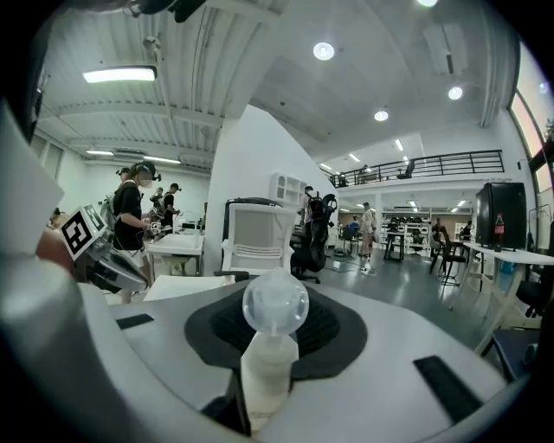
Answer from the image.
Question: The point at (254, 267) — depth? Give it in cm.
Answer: roughly 88.5 centimeters

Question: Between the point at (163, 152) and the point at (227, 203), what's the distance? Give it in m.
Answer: roughly 3.389 meters

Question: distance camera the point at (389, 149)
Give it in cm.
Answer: roughly 447.4 centimeters

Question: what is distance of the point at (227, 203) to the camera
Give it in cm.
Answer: roughly 172.1 centimeters

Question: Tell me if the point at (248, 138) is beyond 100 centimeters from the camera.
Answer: yep

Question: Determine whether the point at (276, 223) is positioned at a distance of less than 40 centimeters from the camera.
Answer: nope

